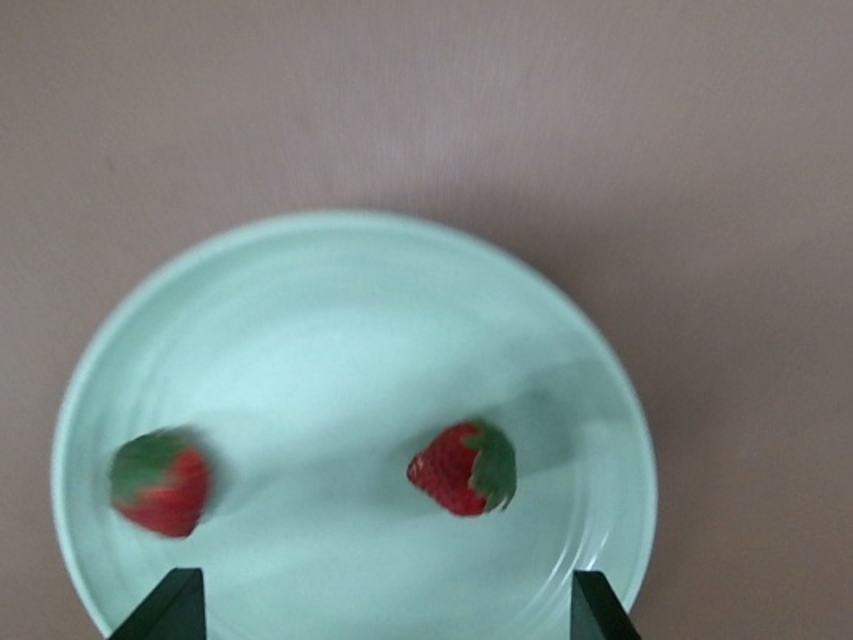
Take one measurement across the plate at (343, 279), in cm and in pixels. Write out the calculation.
Actual size ≈ 19.5 cm
Edges: (52, 469), (655, 469)
Apparent size = 655 − 52 = 603 px
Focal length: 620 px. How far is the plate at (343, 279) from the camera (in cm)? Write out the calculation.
Depth = focal length × actual size ÷ apparent size = 620 × 19.5 ÷ 603 = 20.0 cm
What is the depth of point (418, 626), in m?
0.23
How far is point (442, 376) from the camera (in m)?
0.21
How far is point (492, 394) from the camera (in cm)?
21.4
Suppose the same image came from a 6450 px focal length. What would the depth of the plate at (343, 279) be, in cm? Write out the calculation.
Depth = focal length × actual size ÷ apparent size = 6450 × 19.5 ÷ 603 = 208.6 cm
